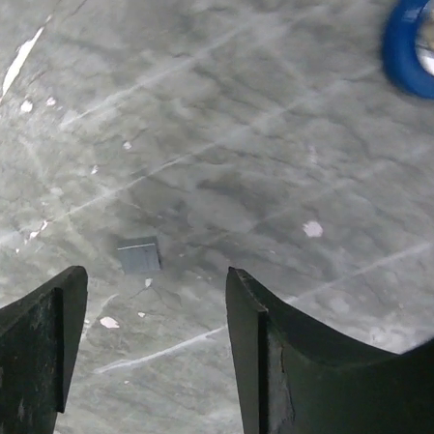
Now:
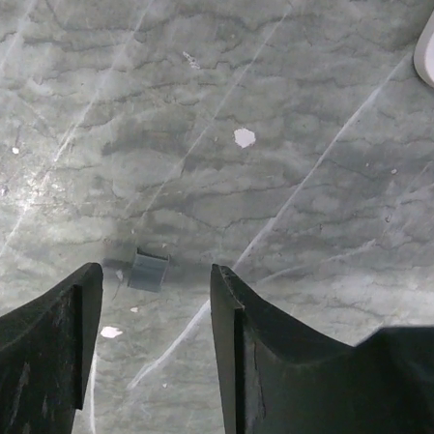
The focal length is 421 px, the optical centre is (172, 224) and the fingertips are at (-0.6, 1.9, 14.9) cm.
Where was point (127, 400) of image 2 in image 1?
[86, 380]
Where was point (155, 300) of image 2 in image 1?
[159, 307]
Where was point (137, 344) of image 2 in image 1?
[125, 342]
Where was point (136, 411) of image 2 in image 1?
[88, 392]
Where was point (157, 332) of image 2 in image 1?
[148, 339]
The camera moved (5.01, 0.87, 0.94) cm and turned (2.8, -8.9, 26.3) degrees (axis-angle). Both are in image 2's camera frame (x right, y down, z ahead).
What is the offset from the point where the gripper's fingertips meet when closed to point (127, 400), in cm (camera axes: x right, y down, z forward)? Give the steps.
In image 1: (86, 380)
Lens distortion: small
With the camera's turn undone = (86, 380) rotated by (-2.8, 8.9, -26.3) degrees = (233, 410)
Disparity in x = 233 - 127 = 106 px
Pixels from centre = 233 - 172 = 61 px
Depth = (focal length * move right - pixels from centre * move ahead) / disparity = (421 * 5.01 - 61 * 0.94) / 106 = (2109.21 - 57.34) / 106 = 2051.87 / 106 = 19.4 cm
Right of the camera = (x - centre x) * depth / focal length = (127 - 172) * 19.4 / 421 = -2.1 cm
Down from the camera = (y - centre y) * depth / focal length = (400 - 224) * 19.4 / 421 = 8.1 cm
Offset = (right, down, depth) - fingertips = (-2.1, 8.1, 19.4) - (-0.6, 1.9, 14.9) = (-1.5, 6.2, 4.5) cm
If I closed now, would that point be between the fingertips? no
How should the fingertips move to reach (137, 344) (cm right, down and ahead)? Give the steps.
In image 1: (125, 342)
Lens distortion: small
With the camera's turn undone = (125, 342) rotated by (-2.8, 8.9, -26.3) degrees = (251, 358)
Disparity in x = 251 - 137 = 114 px
Pixels from centre = 251 - 172 = 79 px
Depth = (focal length * move right - pixels from centre * move ahead) / disparity = (421 * 5.01 - 79 * 0.94) / 114 = (2109.21 - 74.26) / 114 = 2034.95 / 114 = 17.9 cm
Right of the camera = (x - centre x) * depth / focal length = (137 - 172) * 17.9 / 421 = -1.5 cm
Down from the camera = (y - centre y) * depth / focal length = (344 - 224) * 17.9 / 421 = 5.1 cm
Offset = (right, down, depth) - fingertips = (-1.5, 5.1, 17.9) - (-0.6, 1.9, 14.9) = (-0.9, 3.2, 3.0) cm
If I closed now, would that point be between the fingertips? no
